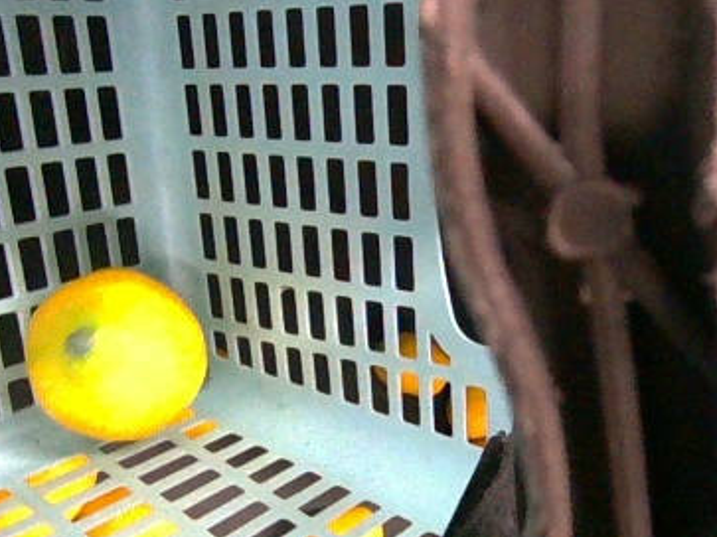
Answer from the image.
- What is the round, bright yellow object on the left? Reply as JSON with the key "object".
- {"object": "citrus fruit"}
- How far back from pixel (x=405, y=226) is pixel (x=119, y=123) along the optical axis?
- 6.5 cm.
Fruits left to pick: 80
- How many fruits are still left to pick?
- There are 80 fruits left to pick.
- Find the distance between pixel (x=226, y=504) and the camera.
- 29.7 cm.
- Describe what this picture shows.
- A round yellow citrus fruit sits in the corner of a pale slotted plastic crate, with more yellow and orange shapes visible through the slots and a dark, ribbed gripper part on the right.
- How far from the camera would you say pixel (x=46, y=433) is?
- 33.8 cm.
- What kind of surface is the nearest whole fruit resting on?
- A light blue-grey slotted plastic crate
